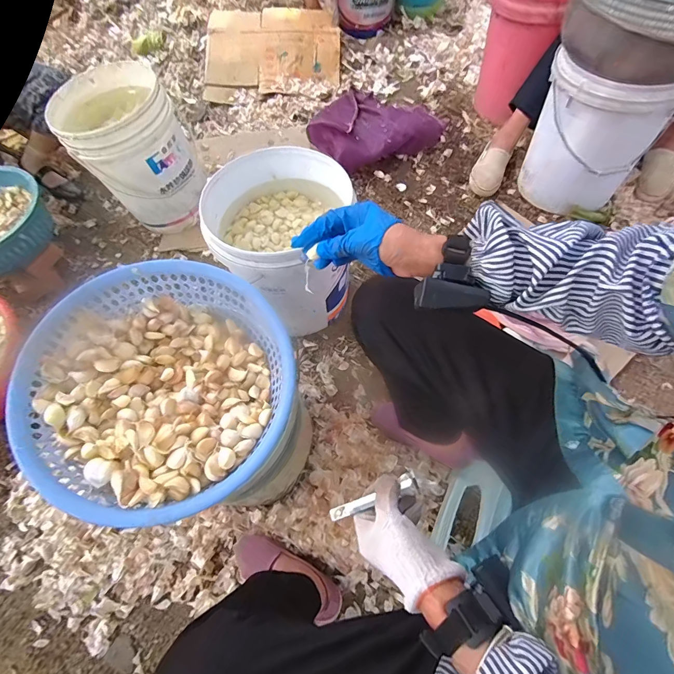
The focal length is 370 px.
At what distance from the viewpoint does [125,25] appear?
1.819m

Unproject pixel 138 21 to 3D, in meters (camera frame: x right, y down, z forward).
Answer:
(-0.985, -1.568, 1.813)

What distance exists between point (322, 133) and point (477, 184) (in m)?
0.549

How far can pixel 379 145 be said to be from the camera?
1.234m

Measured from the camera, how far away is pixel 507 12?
108.5 centimetres

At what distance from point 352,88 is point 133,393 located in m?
1.506

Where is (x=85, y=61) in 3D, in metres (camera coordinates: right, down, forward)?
(-1.149, -1.260, 1.669)

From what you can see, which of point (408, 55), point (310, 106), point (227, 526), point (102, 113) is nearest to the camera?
point (227, 526)

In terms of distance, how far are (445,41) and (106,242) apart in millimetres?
1648

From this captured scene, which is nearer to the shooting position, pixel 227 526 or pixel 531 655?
pixel 531 655

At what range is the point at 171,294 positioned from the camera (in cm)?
57.6

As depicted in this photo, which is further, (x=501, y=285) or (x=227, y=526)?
(x=227, y=526)

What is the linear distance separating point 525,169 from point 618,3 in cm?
42.0

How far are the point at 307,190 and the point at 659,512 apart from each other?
0.829 meters

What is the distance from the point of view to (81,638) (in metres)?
0.699

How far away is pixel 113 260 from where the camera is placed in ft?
3.864

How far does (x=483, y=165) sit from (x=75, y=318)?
116.0cm

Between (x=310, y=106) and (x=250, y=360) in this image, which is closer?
(x=250, y=360)

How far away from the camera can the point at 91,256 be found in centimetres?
119.1

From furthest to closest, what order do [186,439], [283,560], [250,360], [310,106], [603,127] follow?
[310,106], [603,127], [283,560], [250,360], [186,439]

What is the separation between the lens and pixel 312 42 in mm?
1530

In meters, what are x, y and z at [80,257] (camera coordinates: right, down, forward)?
(-0.836, -0.258, 1.192)

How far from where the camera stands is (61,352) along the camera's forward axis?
0.505 meters
